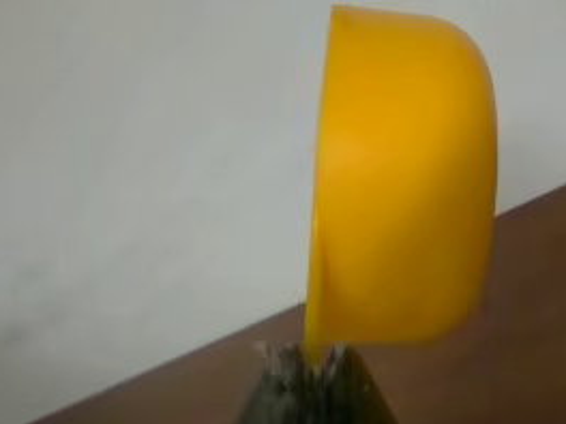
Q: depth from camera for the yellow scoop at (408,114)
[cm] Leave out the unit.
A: 9.7
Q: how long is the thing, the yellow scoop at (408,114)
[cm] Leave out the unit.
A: 5.0
